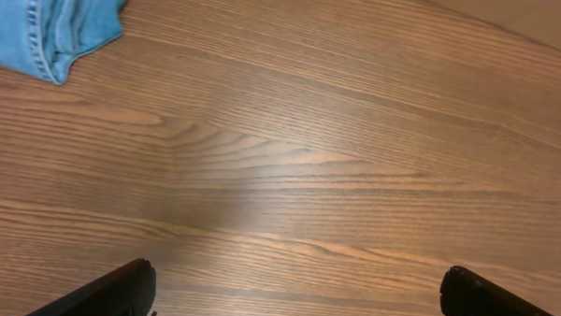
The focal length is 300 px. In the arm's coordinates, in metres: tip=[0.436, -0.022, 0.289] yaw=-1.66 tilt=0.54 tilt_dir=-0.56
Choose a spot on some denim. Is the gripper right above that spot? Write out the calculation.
Denim: pixel (52, 29)
Where the gripper would land: (236, 200)
Error right in the picture ≈ -0.187 m
Error up in the picture ≈ 0.176 m
Picture right, in the arm's axes = (cos(yaw), sin(yaw)) = (cos(-1.66), sin(-1.66)) = (-0.089, -0.996)
Picture up, in the arm's axes = (-sin(yaw), cos(yaw)) = (0.996, -0.089)
Move = error right × picture right + error up × picture up = -0.187 × (-0.089, -0.996) + 0.176 × (0.996, -0.089) = (0.192, 0.171) m
Goal = tip + move = (0.436, -0.022) + (0.192, 0.171) = (0.628, 0.149) m
Length of the move = √(0.192² + 0.171²) = 0.257 m
Lined up (within 0.02 m)? 0.257 ≥ 0.02, so no
